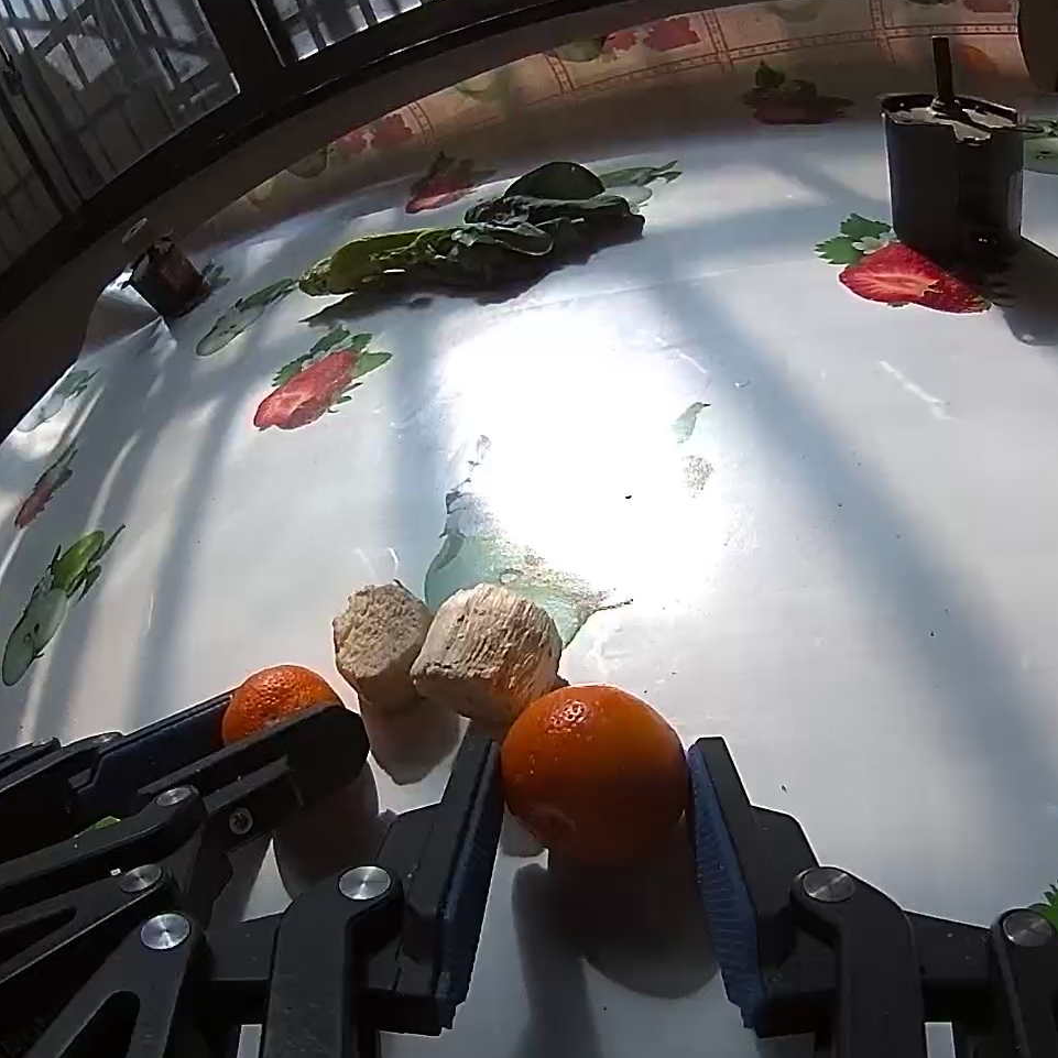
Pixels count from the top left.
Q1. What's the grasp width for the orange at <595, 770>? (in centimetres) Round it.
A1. 3 cm

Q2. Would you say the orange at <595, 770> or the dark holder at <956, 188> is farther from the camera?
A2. the dark holder

